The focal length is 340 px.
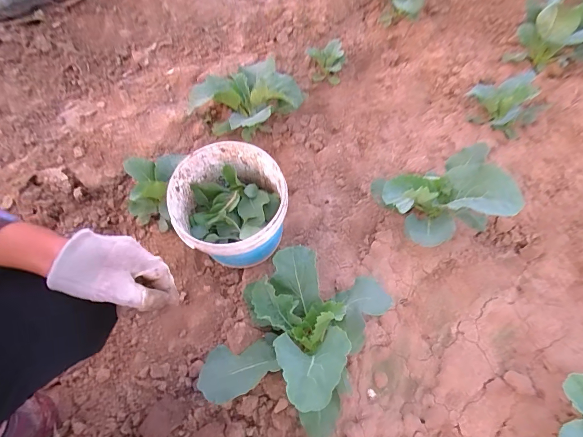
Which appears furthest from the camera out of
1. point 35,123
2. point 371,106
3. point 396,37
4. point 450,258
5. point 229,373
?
point 396,37

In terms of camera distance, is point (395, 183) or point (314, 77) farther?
point (314, 77)

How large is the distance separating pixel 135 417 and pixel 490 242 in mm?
831

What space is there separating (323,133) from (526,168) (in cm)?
55.5

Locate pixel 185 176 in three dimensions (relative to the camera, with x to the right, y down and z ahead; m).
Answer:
(-0.206, -0.082, 0.670)

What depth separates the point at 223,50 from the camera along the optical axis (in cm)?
109.4

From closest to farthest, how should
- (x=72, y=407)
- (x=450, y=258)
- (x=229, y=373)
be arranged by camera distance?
(x=229, y=373) → (x=72, y=407) → (x=450, y=258)

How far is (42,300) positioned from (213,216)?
30.0 centimetres

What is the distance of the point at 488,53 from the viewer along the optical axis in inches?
47.39

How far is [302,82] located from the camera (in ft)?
3.58

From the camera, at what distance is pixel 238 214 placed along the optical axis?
0.71 meters

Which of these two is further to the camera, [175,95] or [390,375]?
[175,95]

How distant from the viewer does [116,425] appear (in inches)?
23.87

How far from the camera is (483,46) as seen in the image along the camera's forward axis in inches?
48.37

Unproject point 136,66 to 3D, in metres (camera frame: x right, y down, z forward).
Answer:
(-0.461, -0.454, 1.028)

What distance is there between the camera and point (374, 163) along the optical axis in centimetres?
94.0

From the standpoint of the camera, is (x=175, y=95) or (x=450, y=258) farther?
(x=175, y=95)

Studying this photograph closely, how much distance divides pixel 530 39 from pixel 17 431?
5.532ft

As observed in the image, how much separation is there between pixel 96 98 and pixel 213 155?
1.683 feet

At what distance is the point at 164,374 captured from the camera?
654mm

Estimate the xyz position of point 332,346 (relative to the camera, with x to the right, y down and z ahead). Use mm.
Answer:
(64, 200, 529)

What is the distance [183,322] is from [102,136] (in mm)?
505

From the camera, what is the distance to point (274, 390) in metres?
0.61
